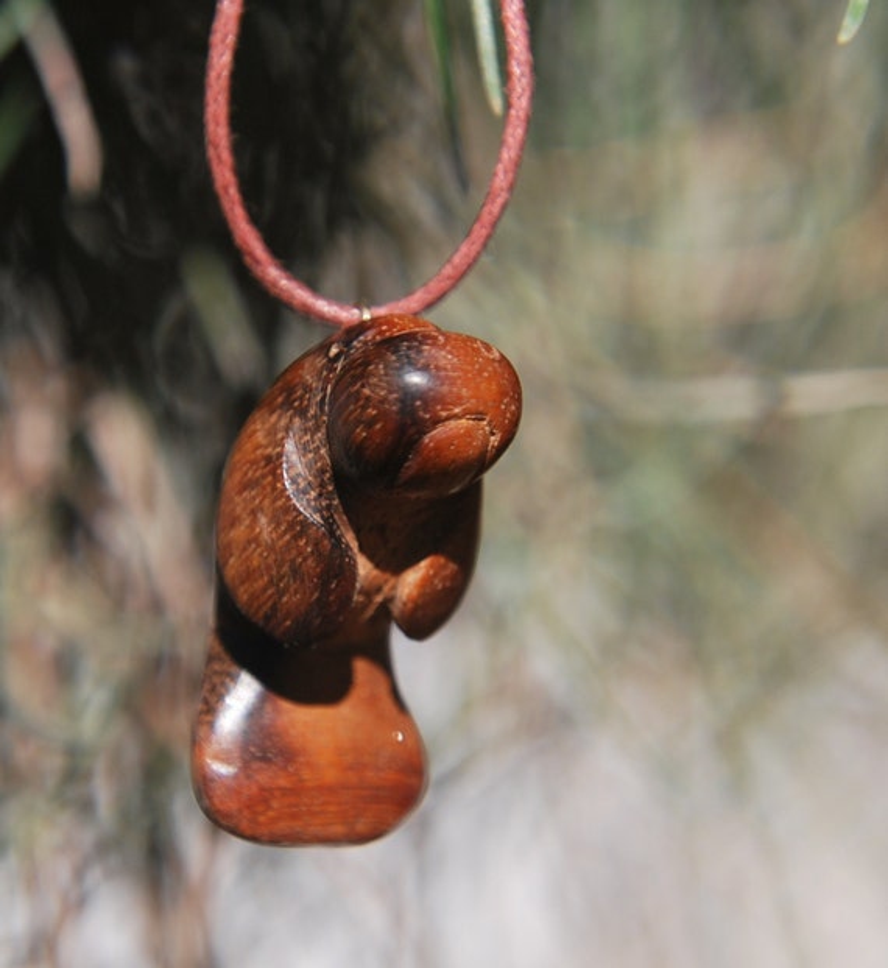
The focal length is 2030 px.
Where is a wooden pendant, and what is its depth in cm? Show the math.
Location: (341, 574)
Edges: (267, 840), (412, 317)
Span in pixels = sqrt((412 - 267)^2 + (840 - 317)^2) = 543 px
True span: about 4.1 cm
Distance = focal length * true span / span in pixels = 2030 * 4.1 / 543 = 15.3 cm
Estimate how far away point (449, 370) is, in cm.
14.2
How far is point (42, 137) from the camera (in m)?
0.20
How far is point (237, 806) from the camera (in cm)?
15.4
